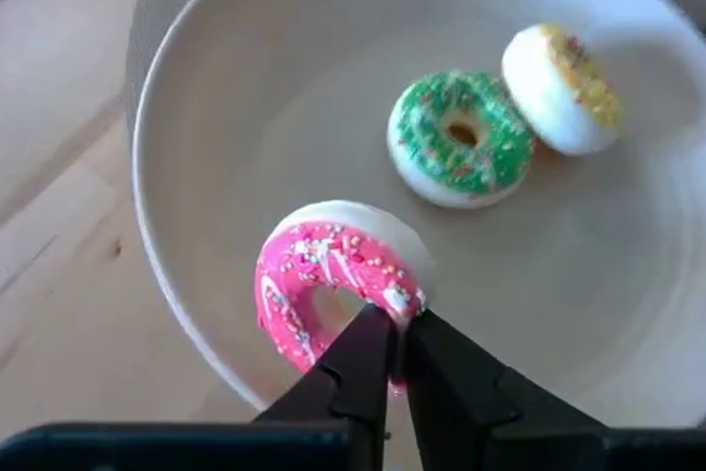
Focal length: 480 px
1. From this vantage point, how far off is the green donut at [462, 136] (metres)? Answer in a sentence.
The green donut at [462, 136] has a depth from the camera of 0.16m.
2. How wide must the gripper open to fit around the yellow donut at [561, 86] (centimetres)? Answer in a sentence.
A gripper closing on the yellow donut at [561, 86] needs an opening of about 5cm.
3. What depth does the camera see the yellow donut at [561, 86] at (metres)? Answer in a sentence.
The distance between the lens and the yellow donut at [561, 86] is 0.15m.
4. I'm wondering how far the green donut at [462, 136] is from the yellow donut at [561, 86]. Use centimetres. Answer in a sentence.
The straight-line distance between the yellow donut at [561, 86] and the green donut at [462, 136] is 3cm.
